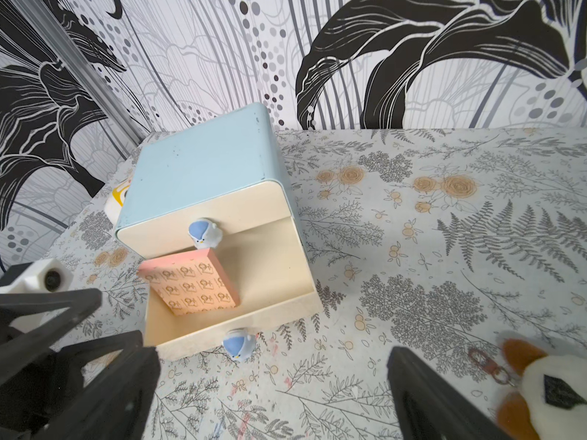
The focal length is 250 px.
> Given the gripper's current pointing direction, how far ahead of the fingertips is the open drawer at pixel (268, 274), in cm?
16.2 cm
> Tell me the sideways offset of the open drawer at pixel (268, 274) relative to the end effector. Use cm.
left: 0.8 cm
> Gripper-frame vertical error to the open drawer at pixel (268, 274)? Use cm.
down: 8.8 cm
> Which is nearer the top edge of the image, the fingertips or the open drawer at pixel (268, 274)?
the open drawer at pixel (268, 274)
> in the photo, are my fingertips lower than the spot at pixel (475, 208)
yes
